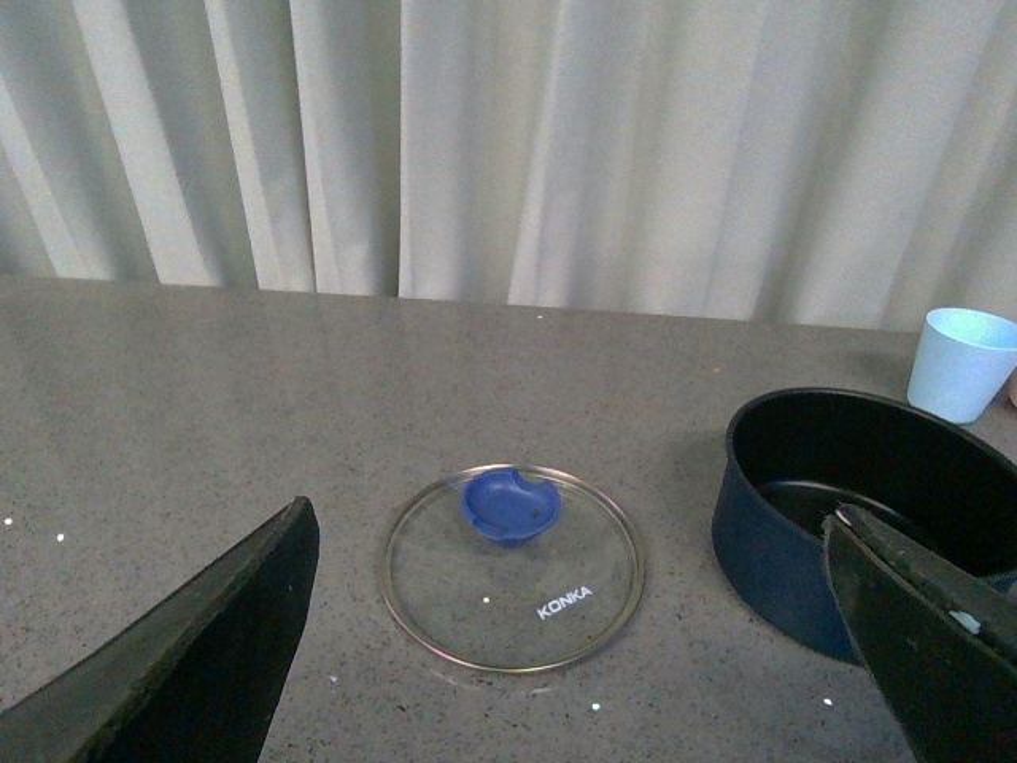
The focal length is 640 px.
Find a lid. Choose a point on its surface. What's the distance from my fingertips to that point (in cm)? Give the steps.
Where the fingertips would meet: at (562, 525), depth ≈ 10.2 cm
Lid: at (514, 571), depth ≈ 40.1 cm
Forward = object depth - fingertip depth = 40.1 - 10.2 = 29.9 cm
Right of the fingertips ≈ -0.4 cm
Down from the fingertips ≈ 9.2 cm
Total distance = sqrt(forward^2 + right^2 + down^2) = sqrt(29.9^2 + (-0.4)^2 + 9.2^2) = 31.3 cm
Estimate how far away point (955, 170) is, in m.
0.625
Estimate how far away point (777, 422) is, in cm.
44.0
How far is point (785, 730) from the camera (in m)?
0.318
